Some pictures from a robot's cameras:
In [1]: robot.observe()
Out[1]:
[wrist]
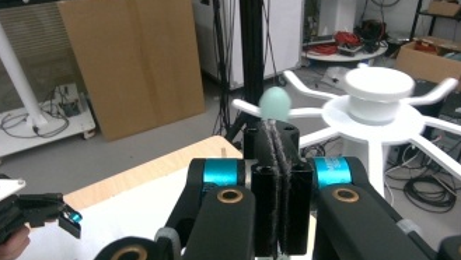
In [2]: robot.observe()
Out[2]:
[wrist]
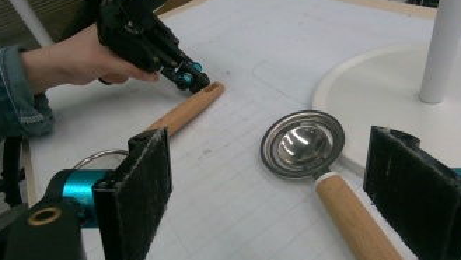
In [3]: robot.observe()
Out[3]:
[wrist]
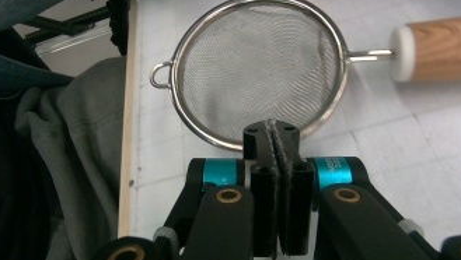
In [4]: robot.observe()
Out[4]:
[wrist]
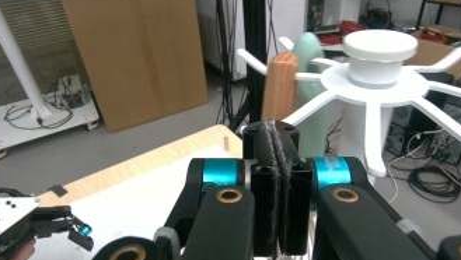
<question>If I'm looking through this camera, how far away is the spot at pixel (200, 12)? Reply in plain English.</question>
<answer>Its depth is about 2.38 m.</answer>
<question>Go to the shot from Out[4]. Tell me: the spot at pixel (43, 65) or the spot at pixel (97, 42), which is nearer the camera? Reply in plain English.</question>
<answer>The spot at pixel (97, 42), by the look of it.</answer>
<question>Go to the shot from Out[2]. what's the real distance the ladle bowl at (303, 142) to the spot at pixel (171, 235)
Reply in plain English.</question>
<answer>About 0.13 m, straight-line.</answer>
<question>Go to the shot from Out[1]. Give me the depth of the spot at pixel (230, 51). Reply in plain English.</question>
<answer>It's about 1.78 m away.</answer>
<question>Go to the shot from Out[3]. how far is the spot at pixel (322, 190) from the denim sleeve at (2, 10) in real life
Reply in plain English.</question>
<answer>I get 0.29 m.</answer>
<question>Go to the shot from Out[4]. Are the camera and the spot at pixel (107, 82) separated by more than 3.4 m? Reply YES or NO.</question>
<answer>NO.</answer>
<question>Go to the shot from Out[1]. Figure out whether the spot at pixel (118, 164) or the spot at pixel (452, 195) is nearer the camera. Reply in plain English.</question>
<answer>That would be the spot at pixel (452, 195).</answer>
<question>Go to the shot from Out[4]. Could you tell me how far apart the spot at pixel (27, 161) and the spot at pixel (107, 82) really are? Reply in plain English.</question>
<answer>Roughly 0.69 m.</answer>
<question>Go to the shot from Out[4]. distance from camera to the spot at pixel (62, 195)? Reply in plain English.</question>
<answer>The spot at pixel (62, 195) sits about 0.70 m away.</answer>
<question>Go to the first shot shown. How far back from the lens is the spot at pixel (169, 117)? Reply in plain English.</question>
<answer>It's roughly 2.19 m from the lens.</answer>
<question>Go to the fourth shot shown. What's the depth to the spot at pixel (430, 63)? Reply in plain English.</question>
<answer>Depth: 2.21 m.</answer>
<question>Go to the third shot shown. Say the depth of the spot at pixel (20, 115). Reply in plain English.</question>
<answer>I'd estimate 0.28 m.</answer>
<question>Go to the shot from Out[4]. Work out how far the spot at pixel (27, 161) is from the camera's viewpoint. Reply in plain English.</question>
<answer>1.88 m, roughly.</answer>
